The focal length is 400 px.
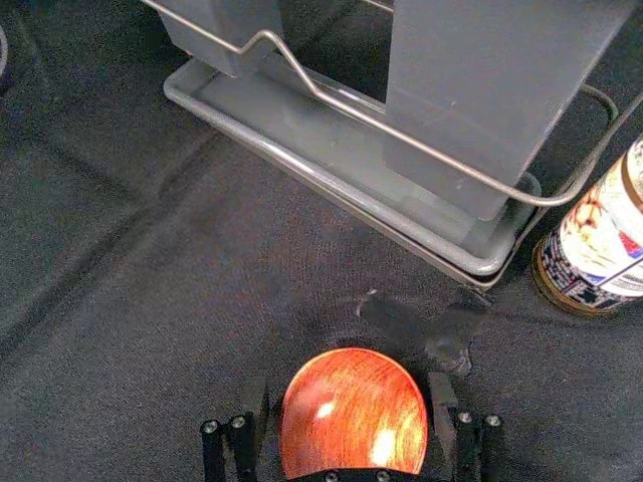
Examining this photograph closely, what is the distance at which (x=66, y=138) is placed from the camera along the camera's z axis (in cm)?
26.9

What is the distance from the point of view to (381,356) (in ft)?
0.589

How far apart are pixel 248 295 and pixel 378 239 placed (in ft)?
0.257

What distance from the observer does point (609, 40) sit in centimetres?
9.3

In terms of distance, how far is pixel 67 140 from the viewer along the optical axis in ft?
0.880

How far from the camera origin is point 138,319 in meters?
0.212

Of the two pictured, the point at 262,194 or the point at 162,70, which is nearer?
the point at 262,194

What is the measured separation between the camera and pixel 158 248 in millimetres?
228

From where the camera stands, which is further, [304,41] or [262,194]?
[304,41]

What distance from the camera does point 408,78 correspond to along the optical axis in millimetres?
139

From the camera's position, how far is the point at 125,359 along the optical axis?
20.3cm

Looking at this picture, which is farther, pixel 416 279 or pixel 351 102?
pixel 351 102

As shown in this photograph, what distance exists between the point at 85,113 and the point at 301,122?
0.158m

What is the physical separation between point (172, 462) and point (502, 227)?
19.9cm

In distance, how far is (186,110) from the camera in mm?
274

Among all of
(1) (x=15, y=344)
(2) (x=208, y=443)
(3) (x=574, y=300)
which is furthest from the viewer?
(1) (x=15, y=344)

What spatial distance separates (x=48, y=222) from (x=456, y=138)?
239 mm

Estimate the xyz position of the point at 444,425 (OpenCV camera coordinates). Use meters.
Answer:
(0.043, 0.064, 0.136)

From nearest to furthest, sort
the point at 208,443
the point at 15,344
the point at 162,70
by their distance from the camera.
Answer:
the point at 208,443 < the point at 15,344 < the point at 162,70

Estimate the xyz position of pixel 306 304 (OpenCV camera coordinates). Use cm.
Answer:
(-0.7, 3.3, 21.0)

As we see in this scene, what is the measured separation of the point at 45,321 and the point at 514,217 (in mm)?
258

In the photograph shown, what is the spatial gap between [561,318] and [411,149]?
116mm

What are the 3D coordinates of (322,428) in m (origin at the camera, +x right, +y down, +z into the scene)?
(0.001, 0.082, 0.174)
